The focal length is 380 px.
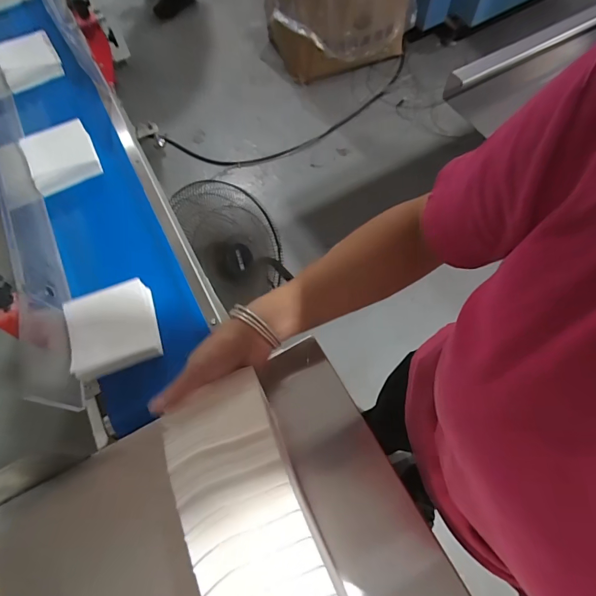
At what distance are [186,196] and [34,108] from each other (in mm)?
465

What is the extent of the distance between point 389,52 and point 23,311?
2.067 metres

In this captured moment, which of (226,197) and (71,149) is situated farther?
(226,197)

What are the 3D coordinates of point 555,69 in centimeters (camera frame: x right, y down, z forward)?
(51.0, -45.2, 74.6)

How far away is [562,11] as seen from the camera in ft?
6.831

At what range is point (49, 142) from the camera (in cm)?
61.9

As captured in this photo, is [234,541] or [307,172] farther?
[307,172]

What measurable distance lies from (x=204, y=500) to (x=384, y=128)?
1844 millimetres

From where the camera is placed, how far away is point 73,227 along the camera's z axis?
60.4 cm

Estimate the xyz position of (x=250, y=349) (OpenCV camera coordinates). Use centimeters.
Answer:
(-4.9, 5.2, 38.4)

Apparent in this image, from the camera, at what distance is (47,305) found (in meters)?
0.477

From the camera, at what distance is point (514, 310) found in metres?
0.201

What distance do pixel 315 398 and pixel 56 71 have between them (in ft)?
2.933

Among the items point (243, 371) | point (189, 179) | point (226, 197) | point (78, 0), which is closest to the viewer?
point (243, 371)

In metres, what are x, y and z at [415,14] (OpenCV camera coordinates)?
(0.550, -1.328, 1.763)

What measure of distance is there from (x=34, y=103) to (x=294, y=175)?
3.674 feet

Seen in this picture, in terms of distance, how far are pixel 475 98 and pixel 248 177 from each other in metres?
1.142

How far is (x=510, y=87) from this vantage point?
2.445ft

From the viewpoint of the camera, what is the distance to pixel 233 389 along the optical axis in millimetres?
371

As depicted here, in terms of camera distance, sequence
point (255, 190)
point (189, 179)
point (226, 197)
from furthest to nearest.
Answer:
point (189, 179) > point (255, 190) > point (226, 197)

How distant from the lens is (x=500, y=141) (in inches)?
9.32

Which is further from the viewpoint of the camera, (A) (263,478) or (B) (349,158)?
(B) (349,158)

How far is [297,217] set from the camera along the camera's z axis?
5.406ft
